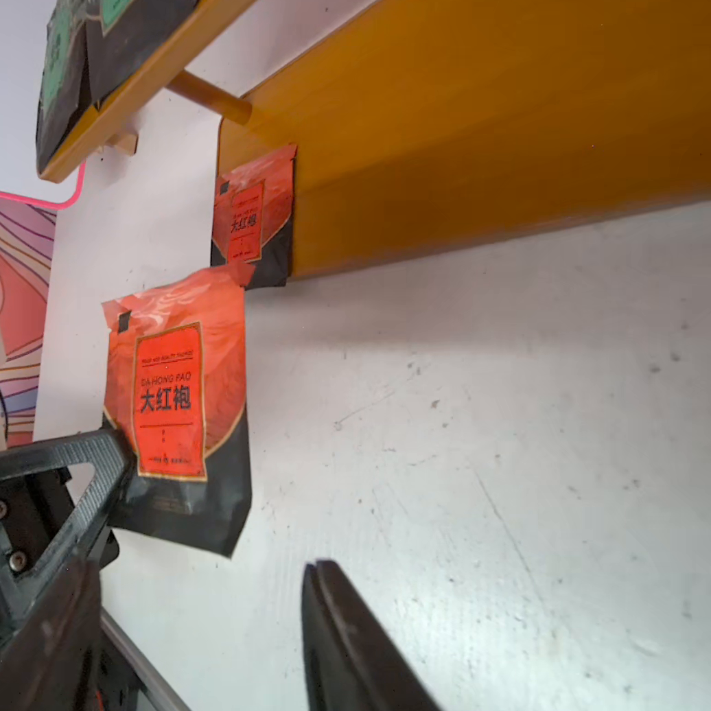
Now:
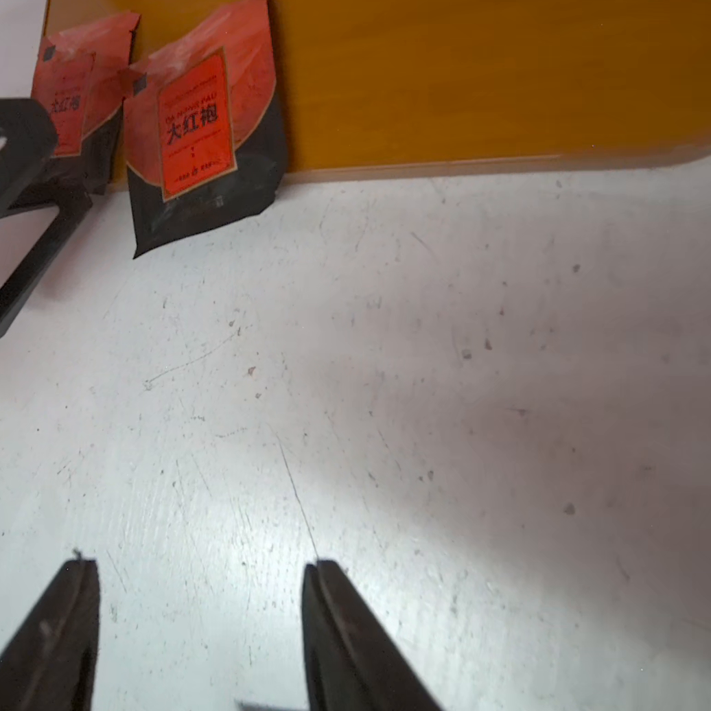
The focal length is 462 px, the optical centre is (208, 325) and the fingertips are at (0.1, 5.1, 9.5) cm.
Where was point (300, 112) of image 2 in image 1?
[451, 194]
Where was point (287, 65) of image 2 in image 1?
[432, 159]
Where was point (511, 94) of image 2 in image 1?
[655, 144]
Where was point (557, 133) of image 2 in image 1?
[709, 167]
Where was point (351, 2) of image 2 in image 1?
[483, 102]
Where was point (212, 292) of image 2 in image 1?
[388, 341]
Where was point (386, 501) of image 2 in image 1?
[592, 512]
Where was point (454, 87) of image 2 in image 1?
[596, 148]
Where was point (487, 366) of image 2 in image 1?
[678, 377]
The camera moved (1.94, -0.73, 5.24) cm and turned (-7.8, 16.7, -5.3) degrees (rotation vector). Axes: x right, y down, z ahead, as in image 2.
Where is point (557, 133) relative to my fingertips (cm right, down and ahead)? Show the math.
In image 1: (709, 167)
Lens distortion: small
With the camera's turn undone = (709, 167) rotated by (7.8, -16.7, 5.3) degrees = (507, 171)
Shift in x = 507 - 557 = -50 px
Pixels from centre = 507 - 208 = 299 px
Depth = (focal length × move right - pixels from centre × move ahead) / shift = (462 × 1.94 - 299 × 5.24) / (-50) = (896.28 - 1566.76) / (-50) = -670.48 / (-50) = 13.4 cm
Right of the camera ≈ 10.2 cm
Down from the camera ≈ -5.3 cm
Offset = (right, down, depth) - fingertips = (10.2, -5.3, 13.4) - (0.1, 5.1, 9.5) = (10.1, -10.4, 3.9) cm
If I closed now, would that point be between the fingertips? no
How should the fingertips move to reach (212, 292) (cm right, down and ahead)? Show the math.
In image 1: (388, 341)
Lens distortion: small
With the camera's turn undone = (388, 341) rotated by (7.8, -16.7, 5.3) degrees = (246, 288)
Shift in x = 246 - 212 = 34 px
Pixels from centre = 246 - 208 = 38 px
Depth = (focal length × move right - pixels from centre × move ahead) / shift = (462 × 1.94 - 38 × 5.24) / 34 = (896.28 - 199.12) / 34 = 697.16 / 34 = 20.5 cm
Right of the camera = (x - centre x) × depth / focal length = (212 - 208) × 20.5 / 462 = 0.2 cm
Down from the camera = (y - centre y) × depth / focal length = (292 - 325) × 20.5 / 462 = -1.5 cm
Offset = (right, down, depth) - fingertips = (0.2, -1.5, 20.5) - (0.1, 5.1, 9.5) = (0.1, -6.6, 11.0) cm
If I closed now, would that point be between the fingertips? no
